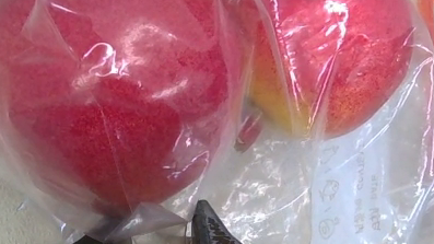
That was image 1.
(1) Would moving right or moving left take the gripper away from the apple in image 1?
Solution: right
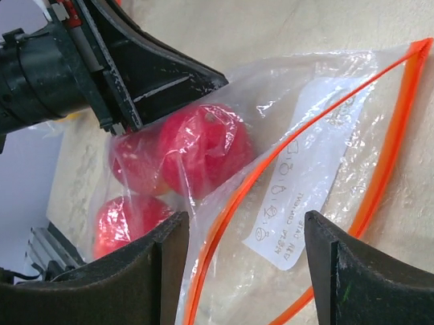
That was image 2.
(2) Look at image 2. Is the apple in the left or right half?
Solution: left
